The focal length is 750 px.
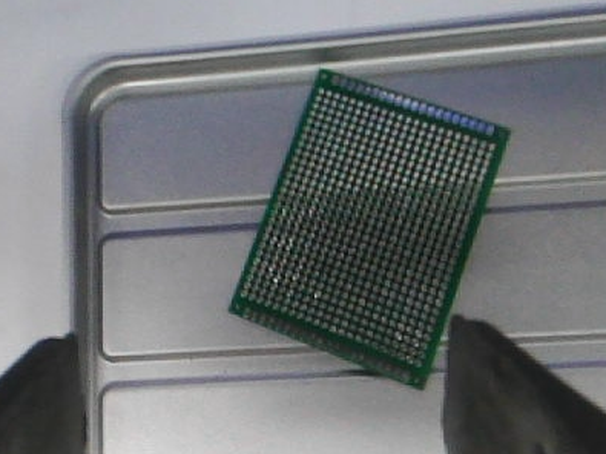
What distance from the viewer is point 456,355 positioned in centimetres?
11.1

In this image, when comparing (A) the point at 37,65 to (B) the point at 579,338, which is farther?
(A) the point at 37,65

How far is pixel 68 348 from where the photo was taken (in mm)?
108

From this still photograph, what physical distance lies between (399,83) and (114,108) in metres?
0.089

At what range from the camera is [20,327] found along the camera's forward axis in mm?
227

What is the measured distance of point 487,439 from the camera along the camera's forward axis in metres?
0.102

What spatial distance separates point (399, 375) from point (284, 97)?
0.089 m

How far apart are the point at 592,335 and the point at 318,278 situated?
3.02 inches

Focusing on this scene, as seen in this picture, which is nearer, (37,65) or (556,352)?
(556,352)

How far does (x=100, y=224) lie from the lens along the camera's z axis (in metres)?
0.227

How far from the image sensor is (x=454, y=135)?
225 millimetres

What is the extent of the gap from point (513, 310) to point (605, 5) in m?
0.094

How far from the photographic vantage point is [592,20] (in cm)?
22.1

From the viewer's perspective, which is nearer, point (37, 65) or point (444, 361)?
point (444, 361)

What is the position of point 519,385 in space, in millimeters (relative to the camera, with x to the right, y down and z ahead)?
(26, 19, 95)

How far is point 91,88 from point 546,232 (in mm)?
143

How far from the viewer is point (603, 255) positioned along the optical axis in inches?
8.59

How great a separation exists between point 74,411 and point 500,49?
170 millimetres

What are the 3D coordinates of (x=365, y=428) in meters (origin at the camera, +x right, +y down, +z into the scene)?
(0.017, 0.056, 0.215)

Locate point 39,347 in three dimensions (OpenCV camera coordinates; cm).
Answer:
(-3.8, 1.7, 10.8)

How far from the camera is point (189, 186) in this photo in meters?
0.228
